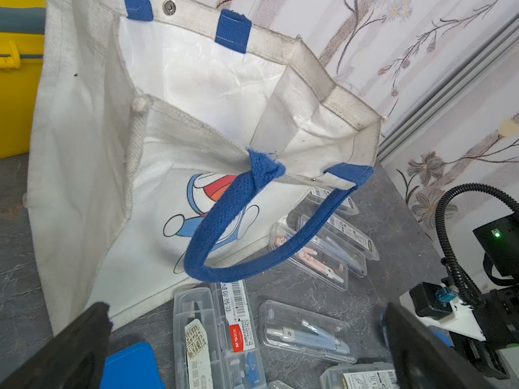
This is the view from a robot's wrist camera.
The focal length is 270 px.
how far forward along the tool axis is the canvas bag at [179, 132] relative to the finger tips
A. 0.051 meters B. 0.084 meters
A
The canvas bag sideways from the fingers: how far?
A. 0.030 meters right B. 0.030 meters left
B
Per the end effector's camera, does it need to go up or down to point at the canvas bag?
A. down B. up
B
